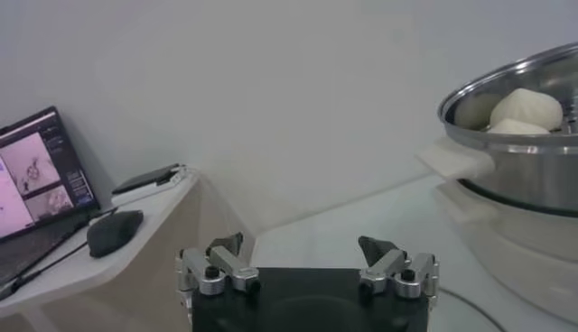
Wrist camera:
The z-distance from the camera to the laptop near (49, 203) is 68.6 cm.
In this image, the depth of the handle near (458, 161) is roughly 29.8 cm.
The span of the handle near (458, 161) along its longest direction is 7.1 cm.
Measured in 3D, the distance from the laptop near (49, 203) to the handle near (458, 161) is 83.4 cm.
